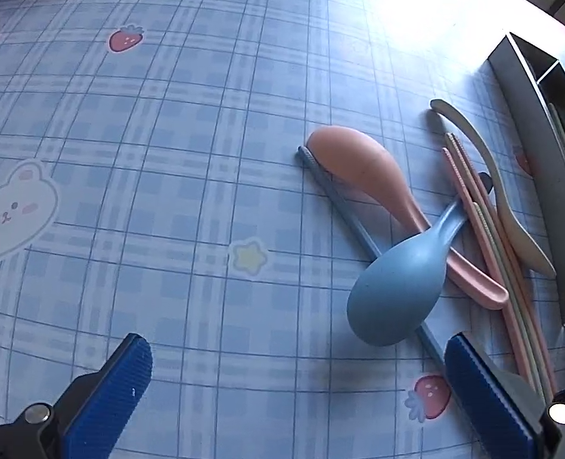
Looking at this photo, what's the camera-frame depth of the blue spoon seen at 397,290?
around 150 mm
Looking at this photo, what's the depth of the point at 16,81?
around 185 mm
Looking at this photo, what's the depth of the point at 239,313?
around 164 mm
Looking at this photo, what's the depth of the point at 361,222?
around 196 mm
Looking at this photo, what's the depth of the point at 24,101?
around 181 mm
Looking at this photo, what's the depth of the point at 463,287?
around 187 mm
